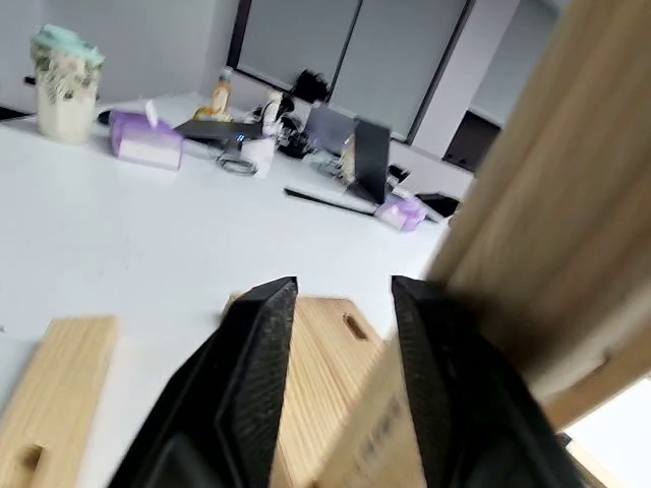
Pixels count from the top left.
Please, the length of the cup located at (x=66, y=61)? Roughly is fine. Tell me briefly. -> The longest side of the cup located at (x=66, y=61) is approximately 16cm.
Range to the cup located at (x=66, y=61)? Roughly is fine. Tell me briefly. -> The cup located at (x=66, y=61) lies at roughly 43cm from the camera.
